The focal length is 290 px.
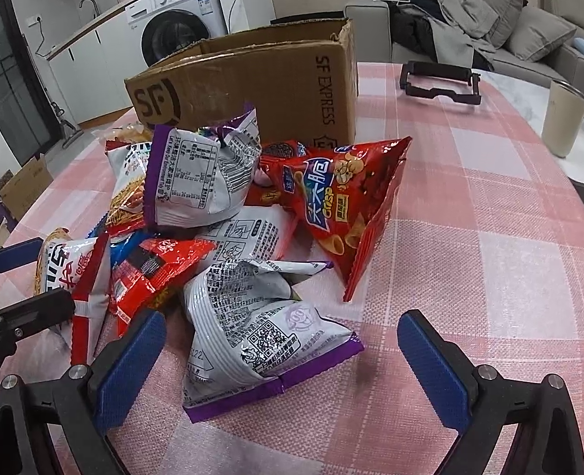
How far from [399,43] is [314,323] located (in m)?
1.447

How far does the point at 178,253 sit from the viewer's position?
0.511 feet

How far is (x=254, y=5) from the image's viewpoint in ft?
4.561

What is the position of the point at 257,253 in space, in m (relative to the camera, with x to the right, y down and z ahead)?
(-0.021, 0.010, 0.176)

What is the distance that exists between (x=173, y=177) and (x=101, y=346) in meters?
0.140

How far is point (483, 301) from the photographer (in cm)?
15.4

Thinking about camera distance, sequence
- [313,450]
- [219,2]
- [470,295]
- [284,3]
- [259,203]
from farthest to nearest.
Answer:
[284,3], [219,2], [259,203], [470,295], [313,450]

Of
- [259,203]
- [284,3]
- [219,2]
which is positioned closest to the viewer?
[259,203]

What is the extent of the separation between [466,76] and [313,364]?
1.691ft

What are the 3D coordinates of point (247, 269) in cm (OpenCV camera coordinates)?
(-2.0, 1.5, 12.9)

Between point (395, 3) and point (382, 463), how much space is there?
1787 millimetres

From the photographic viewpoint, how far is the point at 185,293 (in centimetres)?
14.0

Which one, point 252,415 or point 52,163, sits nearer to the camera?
point 252,415

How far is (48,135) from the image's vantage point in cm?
199.1

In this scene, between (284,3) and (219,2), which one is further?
(284,3)

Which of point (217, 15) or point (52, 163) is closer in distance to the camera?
point (217, 15)

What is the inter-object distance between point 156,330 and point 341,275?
0.118 metres

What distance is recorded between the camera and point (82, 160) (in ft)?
1.330

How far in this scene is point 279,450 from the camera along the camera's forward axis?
11.9cm

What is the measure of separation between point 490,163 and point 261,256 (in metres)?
0.254

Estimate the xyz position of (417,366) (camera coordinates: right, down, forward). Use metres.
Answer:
(0.047, 0.048, 0.090)

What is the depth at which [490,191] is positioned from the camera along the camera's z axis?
215 mm

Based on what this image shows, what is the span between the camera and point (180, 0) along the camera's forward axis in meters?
1.206
